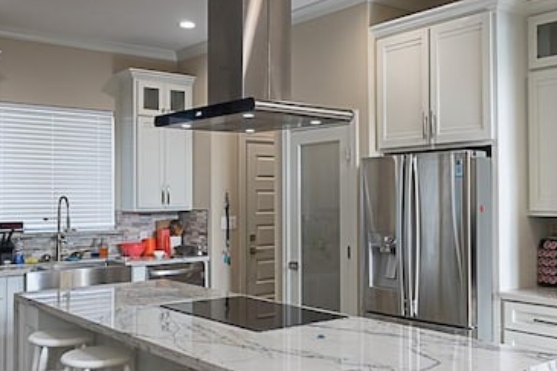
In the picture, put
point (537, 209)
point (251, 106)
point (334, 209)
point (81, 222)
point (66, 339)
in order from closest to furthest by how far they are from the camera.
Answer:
point (251, 106)
point (66, 339)
point (537, 209)
point (334, 209)
point (81, 222)

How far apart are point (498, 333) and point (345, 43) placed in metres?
2.30

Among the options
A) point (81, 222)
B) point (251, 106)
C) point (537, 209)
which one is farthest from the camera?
point (81, 222)

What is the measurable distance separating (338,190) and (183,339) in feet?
8.24

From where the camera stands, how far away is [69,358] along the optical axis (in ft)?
9.97

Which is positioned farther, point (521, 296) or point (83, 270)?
point (83, 270)

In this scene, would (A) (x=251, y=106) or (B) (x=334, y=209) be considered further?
(B) (x=334, y=209)

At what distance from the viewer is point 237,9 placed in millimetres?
3140

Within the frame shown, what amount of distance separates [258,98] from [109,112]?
3.58 meters

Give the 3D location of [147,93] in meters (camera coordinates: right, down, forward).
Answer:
(-1.23, -0.86, 6.22)

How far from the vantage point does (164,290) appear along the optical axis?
12.6 ft

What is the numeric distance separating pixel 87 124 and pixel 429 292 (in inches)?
148

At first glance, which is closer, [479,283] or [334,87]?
[479,283]

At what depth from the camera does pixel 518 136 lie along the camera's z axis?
13.0 feet

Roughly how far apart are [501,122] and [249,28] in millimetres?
1676

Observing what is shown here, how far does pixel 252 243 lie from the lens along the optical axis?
262 inches

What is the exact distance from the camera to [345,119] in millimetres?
3090

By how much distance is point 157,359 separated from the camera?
130 inches

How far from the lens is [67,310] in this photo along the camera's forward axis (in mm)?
3183

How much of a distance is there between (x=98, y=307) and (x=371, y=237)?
1881 mm

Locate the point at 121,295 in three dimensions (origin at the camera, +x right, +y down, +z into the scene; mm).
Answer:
(-861, 604, 3657)

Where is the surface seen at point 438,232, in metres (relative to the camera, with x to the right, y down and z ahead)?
(0.98, 0.29, 3.96)

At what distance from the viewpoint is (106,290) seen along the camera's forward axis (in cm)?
385
